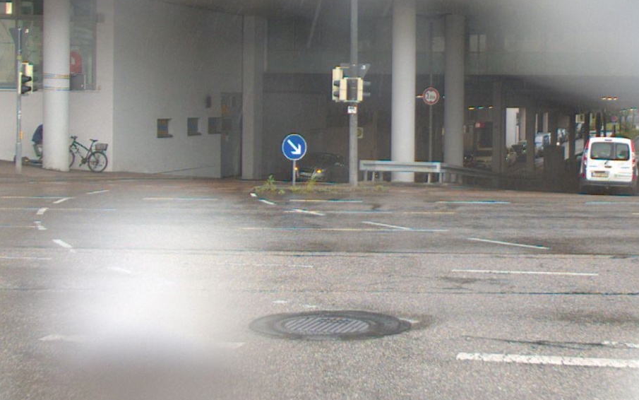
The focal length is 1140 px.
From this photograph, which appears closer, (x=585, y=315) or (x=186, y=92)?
(x=585, y=315)

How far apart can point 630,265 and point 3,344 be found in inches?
258

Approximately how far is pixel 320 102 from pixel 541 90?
11.2 meters

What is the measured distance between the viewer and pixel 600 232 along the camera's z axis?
1516 centimetres

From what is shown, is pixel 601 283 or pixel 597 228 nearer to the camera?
pixel 601 283

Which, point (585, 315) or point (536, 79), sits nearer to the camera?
point (585, 315)

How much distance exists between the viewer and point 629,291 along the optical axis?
10.1m

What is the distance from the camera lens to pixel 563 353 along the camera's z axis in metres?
7.50

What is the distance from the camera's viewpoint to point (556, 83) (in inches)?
2183

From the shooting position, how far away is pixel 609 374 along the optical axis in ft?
22.3

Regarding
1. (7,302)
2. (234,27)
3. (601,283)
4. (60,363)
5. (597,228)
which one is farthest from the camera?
(234,27)

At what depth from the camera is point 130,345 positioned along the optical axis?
793 centimetres

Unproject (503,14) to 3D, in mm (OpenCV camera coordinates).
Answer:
(7460, -7180, 45676)

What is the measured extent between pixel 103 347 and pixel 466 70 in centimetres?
3958

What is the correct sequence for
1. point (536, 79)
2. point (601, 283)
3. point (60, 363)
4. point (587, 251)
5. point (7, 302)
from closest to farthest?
point (60, 363)
point (7, 302)
point (601, 283)
point (587, 251)
point (536, 79)

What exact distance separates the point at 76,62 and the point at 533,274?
29.3 metres

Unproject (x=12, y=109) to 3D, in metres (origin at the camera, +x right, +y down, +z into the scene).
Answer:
(-9.92, -2.80, 37.72)

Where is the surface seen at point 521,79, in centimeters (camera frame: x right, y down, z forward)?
(993, -563, 5529)

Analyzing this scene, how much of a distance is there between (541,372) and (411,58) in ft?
105

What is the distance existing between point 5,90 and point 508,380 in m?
33.0

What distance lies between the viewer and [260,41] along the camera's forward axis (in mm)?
48896

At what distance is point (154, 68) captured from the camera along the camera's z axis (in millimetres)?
41344

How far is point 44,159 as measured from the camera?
125 feet
